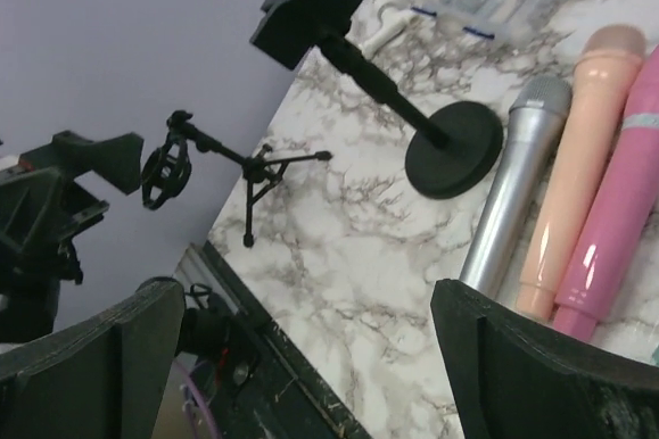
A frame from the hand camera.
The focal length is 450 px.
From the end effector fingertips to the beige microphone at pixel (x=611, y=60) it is 31.9 centimetres.
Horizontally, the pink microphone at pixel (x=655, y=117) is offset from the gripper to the right.
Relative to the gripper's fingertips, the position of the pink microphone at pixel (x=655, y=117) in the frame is higher.
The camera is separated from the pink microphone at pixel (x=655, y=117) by 29.6 centimetres.
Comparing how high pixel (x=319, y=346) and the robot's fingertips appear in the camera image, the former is lower.
